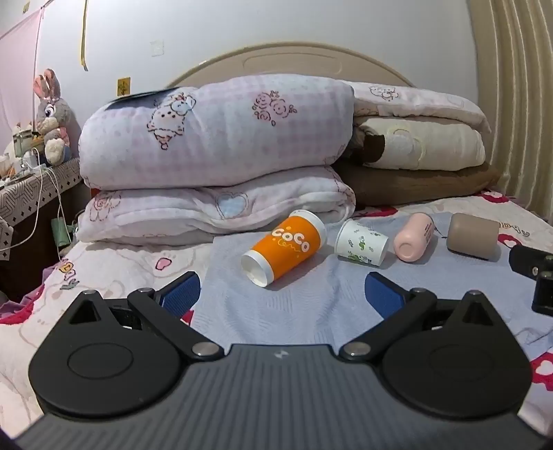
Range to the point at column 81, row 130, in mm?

It's 982 millimeters away.

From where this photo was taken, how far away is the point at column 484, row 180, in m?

The camera is 0.696 meters from the point at column 484, row 180.

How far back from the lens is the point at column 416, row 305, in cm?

The camera is 8.1 centimeters from the point at column 416, row 305.

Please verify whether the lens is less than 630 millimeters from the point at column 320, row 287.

Yes.

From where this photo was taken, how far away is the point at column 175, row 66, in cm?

That's 94.1 centimeters.

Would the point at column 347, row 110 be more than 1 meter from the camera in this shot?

No.

